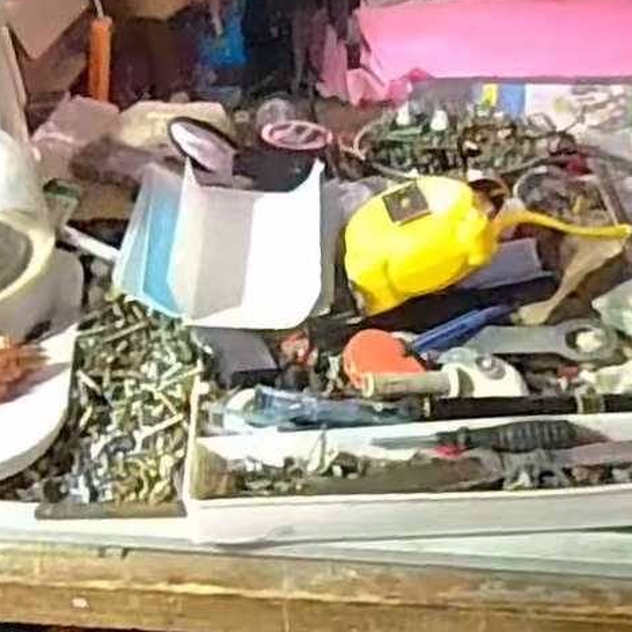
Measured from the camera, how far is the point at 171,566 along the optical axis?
44.3cm

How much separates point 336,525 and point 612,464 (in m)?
0.131

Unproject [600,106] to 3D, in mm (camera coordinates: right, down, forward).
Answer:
(574, -432, 1945)

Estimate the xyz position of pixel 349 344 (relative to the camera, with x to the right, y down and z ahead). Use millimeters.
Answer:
(17, 14, 501)

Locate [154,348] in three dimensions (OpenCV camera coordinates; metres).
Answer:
(-0.095, 0.018, 0.545)

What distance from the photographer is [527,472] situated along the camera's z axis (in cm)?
44.8

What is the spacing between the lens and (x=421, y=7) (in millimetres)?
2376

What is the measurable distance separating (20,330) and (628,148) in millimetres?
1448

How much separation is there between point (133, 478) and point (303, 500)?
0.095 meters

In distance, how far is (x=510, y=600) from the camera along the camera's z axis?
0.427 m

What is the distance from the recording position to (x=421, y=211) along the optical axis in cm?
51.0

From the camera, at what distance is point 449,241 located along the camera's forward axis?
492mm

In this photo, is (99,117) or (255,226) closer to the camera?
(255,226)

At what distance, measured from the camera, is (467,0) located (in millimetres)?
2409

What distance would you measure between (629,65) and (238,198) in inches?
70.92

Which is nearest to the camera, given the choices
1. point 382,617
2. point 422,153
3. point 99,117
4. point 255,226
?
point 382,617

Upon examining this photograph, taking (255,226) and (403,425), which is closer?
(403,425)

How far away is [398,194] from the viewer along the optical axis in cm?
51.8

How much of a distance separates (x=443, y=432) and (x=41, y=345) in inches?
9.04

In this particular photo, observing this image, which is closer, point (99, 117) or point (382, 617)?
point (382, 617)

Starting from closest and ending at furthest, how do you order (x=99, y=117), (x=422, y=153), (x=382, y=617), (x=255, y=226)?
(x=382, y=617) → (x=255, y=226) → (x=422, y=153) → (x=99, y=117)

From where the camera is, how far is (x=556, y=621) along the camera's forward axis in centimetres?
42.5

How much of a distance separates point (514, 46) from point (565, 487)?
1.974 metres
